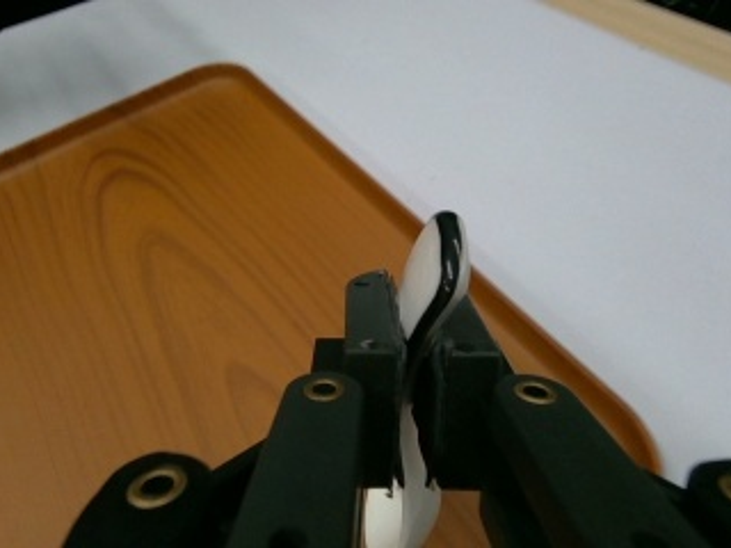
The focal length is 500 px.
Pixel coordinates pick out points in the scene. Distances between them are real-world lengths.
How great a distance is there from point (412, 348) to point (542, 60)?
1.133 ft

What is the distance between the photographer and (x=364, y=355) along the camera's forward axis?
7.4cm

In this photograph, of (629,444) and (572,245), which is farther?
(572,245)

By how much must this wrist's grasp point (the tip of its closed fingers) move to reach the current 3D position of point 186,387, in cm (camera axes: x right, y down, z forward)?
(-8.7, 4.5, 11.1)

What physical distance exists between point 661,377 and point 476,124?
18.7 cm

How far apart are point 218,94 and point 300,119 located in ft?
0.269

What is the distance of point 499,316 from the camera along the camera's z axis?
23.2 centimetres

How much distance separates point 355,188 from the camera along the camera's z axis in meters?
0.290

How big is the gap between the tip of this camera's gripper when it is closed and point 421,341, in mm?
31

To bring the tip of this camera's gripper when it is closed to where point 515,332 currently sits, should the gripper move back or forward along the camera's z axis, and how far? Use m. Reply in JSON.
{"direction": "forward", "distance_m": 0.114}

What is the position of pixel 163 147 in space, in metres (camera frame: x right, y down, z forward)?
(-0.136, -0.085, 0.329)

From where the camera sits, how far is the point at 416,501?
99 mm

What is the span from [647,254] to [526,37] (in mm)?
213

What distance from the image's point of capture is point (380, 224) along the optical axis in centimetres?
27.3

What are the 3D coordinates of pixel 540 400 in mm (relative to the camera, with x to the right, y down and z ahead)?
(24, 17, 68)

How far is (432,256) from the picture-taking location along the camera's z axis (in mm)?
82

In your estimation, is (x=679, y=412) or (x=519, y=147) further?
(x=519, y=147)

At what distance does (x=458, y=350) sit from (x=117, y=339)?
0.712 ft

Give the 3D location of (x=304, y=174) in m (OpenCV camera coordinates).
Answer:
(-0.037, -0.060, 0.301)

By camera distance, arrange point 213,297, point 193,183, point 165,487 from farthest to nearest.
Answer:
1. point 193,183
2. point 213,297
3. point 165,487

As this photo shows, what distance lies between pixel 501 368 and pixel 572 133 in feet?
0.918

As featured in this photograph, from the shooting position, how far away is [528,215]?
27.3cm

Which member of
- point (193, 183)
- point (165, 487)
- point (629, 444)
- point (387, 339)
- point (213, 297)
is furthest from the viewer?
point (193, 183)

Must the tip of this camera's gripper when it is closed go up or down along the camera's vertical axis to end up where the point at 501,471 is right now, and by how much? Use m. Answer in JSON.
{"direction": "down", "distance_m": 0.020}

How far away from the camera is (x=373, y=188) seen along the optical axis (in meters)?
0.282

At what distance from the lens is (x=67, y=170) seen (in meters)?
0.323

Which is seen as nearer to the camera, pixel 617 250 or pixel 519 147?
pixel 617 250
